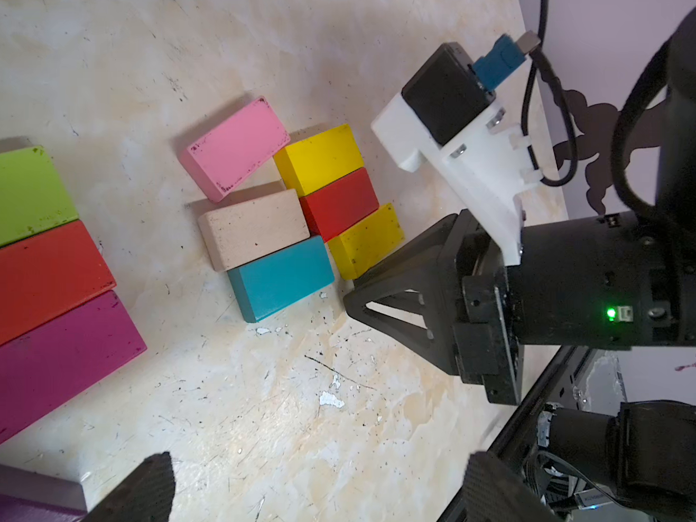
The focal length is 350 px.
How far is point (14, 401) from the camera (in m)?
0.127
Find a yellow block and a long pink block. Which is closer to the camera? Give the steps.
Yellow block: at (316, 160), depth: about 22.4 cm
Long pink block: at (24, 378), depth: about 12.9 cm
Comparison: 12.9 < 22.4
Answer: long pink block
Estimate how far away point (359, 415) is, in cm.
24.5
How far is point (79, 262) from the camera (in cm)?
14.2
